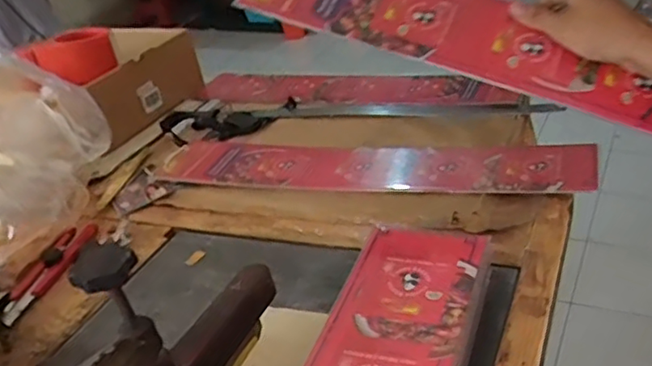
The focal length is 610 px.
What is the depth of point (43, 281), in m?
0.661
